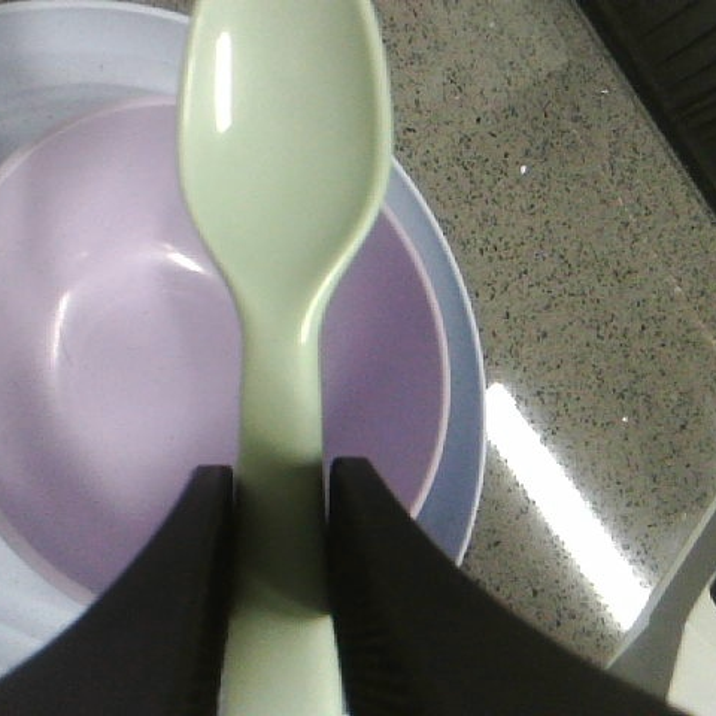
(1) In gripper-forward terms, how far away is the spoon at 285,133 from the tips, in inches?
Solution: Approximately 1.2 inches.
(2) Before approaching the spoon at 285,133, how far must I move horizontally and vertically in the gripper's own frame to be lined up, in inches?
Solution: 0.1 inches to the right and 2.2 inches up.
